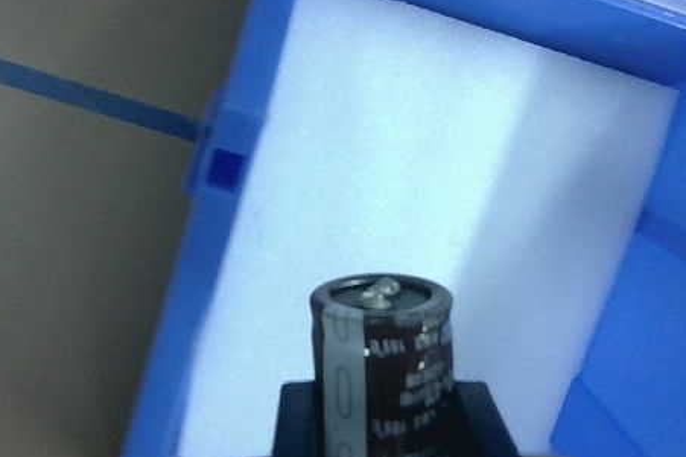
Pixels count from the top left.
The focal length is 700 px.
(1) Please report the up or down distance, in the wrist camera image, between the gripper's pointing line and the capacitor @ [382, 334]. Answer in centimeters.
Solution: 2.7 cm up.
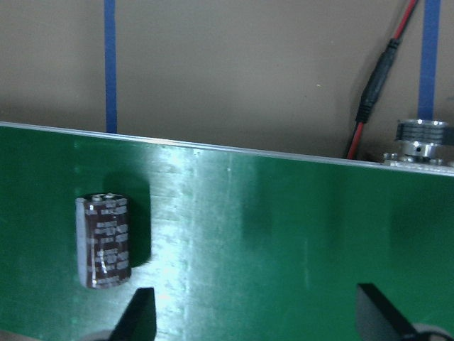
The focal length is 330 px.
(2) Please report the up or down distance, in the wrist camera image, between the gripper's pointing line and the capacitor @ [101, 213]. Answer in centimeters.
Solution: 3.0 cm up.
